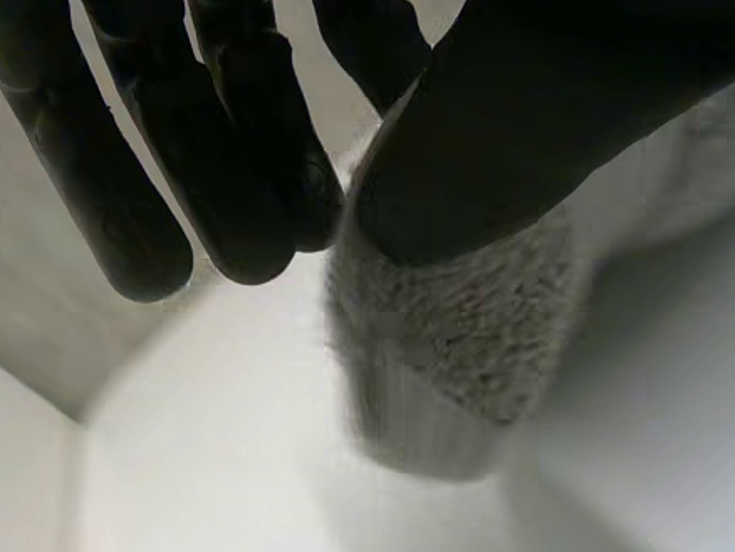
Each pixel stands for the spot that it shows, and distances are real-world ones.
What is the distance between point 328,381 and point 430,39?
17.81 inches

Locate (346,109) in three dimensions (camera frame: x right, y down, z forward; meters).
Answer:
(-0.024, -0.182, 0.727)

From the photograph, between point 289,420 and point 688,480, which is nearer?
point 688,480

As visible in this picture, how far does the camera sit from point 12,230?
0.639 meters

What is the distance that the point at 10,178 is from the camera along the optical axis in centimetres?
62.5

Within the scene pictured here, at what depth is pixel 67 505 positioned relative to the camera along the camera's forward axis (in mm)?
560

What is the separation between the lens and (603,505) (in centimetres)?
26.3

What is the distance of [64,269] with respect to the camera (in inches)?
26.27

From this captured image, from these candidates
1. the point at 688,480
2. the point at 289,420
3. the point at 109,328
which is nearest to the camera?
the point at 688,480

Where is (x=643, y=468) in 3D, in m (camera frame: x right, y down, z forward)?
(0.108, 0.076, 0.263)

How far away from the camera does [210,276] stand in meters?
0.720

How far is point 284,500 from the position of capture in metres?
0.385

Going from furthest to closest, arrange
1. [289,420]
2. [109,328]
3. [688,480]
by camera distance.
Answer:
[109,328] > [289,420] > [688,480]

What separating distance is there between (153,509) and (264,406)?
0.112 metres

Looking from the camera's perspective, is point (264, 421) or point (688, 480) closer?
point (688, 480)

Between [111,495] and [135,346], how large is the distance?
220mm

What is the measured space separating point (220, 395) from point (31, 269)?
0.914ft

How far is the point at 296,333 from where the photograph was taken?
52.5 cm

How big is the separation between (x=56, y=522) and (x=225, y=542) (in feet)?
0.753

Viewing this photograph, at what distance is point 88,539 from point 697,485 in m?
0.449

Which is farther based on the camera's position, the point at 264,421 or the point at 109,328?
the point at 109,328

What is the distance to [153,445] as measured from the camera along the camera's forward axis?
54.5 cm

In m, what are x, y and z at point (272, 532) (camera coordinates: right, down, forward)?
(-0.054, 0.147, 0.370)
